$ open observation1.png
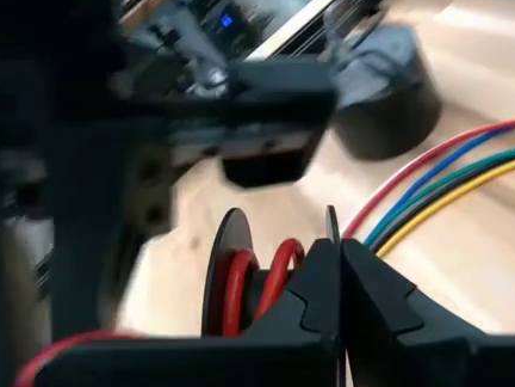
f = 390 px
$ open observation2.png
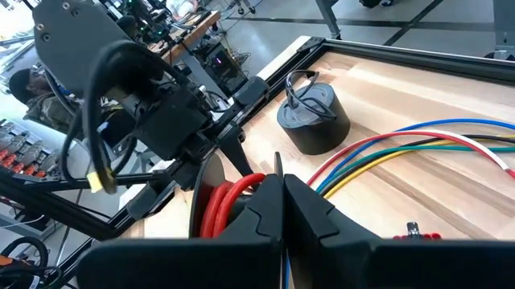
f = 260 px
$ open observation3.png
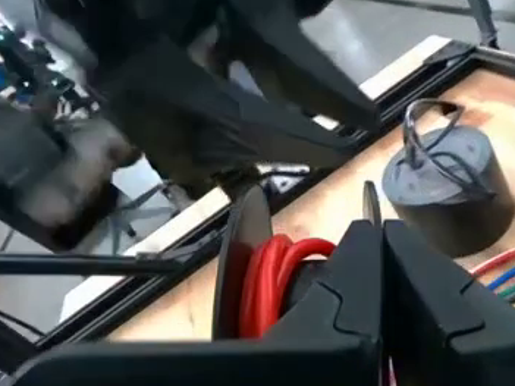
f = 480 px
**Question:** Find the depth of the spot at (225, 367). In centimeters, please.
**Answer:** about 3.5 cm

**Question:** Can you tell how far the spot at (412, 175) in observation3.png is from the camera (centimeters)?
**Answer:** about 40.8 cm

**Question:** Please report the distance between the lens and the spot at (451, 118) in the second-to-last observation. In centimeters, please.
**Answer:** about 35.0 cm

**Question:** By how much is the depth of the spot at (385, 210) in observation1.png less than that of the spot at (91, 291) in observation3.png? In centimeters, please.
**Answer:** 48.1 cm

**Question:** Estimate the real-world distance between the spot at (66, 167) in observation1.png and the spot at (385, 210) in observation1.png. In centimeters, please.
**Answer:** about 26.8 cm

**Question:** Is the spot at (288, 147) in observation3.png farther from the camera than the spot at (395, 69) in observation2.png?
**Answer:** nope

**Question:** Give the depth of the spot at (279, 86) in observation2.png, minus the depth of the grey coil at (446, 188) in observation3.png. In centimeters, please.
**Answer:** 28.3 cm

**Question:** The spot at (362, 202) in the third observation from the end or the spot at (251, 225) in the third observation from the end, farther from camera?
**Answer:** the spot at (251, 225) in the third observation from the end

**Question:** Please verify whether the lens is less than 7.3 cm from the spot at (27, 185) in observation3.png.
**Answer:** nope

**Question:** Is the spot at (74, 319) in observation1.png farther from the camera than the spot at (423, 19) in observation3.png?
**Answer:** nope

